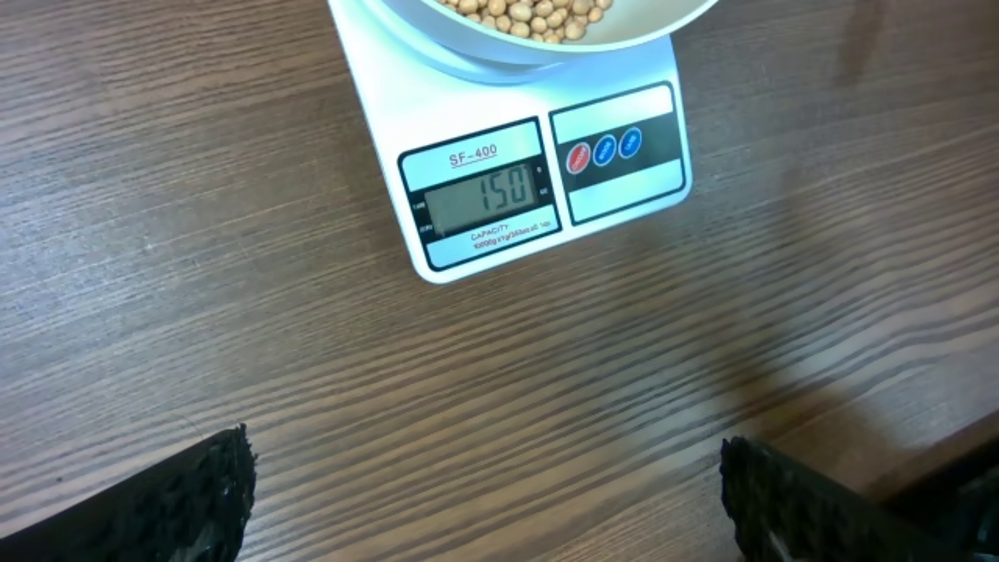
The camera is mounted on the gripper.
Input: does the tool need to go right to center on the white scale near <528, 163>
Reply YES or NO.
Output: YES.
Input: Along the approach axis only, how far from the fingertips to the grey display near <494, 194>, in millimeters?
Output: Approximately 159 millimeters.
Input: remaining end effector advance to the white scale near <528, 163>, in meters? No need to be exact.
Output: Approximately 0.17 meters.
